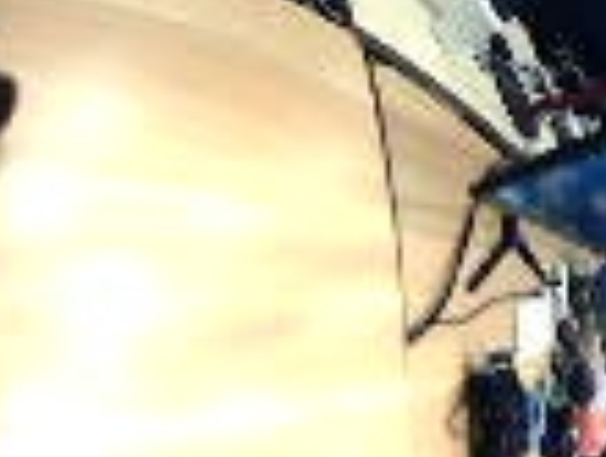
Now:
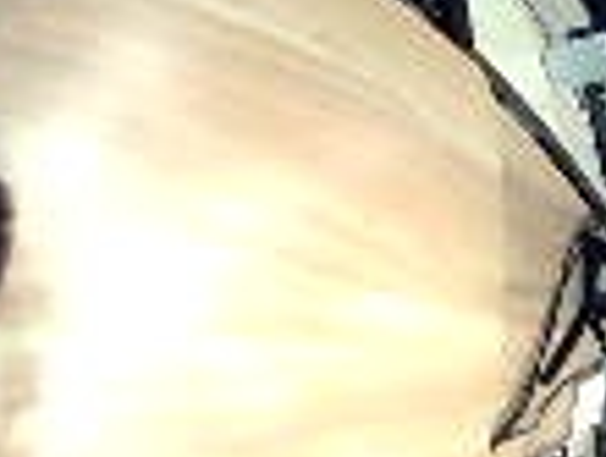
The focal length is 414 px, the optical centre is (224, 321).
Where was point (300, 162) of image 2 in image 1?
[194, 88]
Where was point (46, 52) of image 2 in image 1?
[32, 30]
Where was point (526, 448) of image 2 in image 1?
[462, 346]
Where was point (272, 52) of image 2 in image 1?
[171, 26]
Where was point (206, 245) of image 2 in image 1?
[133, 131]
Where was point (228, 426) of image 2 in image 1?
[157, 242]
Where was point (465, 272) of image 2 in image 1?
[345, 169]
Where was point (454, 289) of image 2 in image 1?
[336, 178]
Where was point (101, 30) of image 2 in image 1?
[63, 18]
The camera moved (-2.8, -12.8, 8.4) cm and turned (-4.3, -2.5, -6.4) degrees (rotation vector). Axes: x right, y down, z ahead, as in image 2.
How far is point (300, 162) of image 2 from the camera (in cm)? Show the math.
Same point in image 1: (194, 88)
Lens distortion: too large to triangulate
Depth by eye ≈ 20.8 cm
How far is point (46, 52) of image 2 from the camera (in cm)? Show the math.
Same point in image 1: (32, 30)
Lens distortion: too large to triangulate
Depth by eye ≈ 14.5 cm
